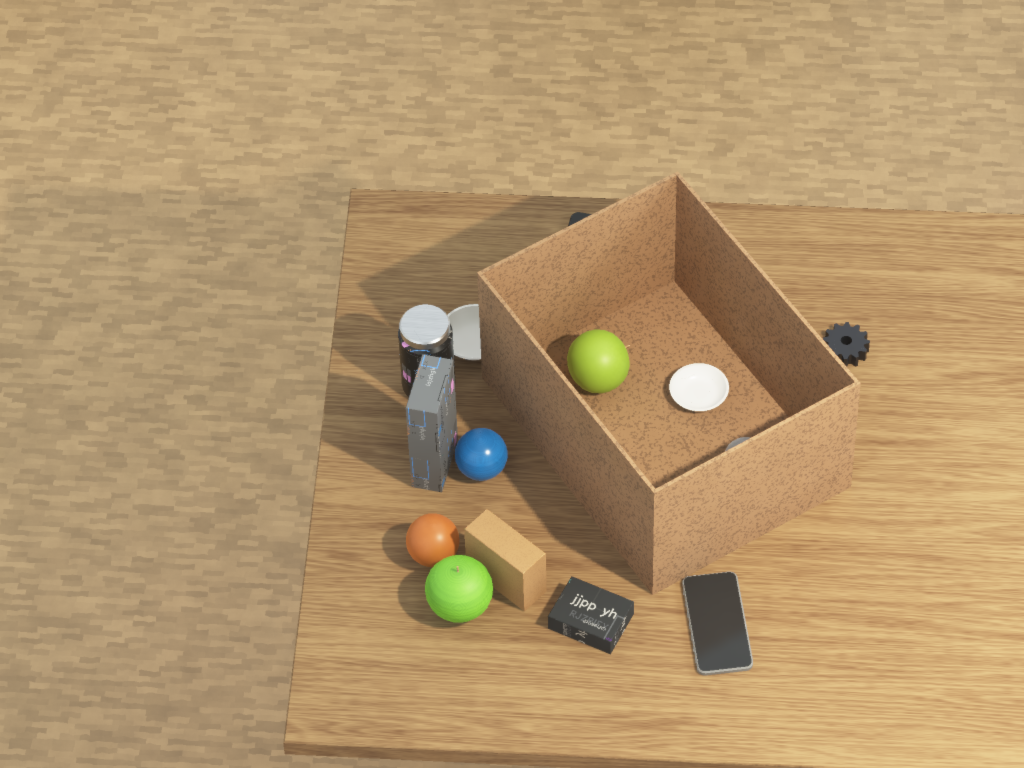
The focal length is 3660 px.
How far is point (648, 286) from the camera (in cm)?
478.9
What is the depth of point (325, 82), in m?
6.118
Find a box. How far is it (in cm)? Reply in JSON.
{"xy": [591, 615], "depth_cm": 447.4}
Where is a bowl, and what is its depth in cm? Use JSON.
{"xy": [699, 387], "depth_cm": 470.5}
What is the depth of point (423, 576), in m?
4.549
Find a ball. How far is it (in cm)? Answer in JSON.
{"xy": [481, 454], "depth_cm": 458.4}
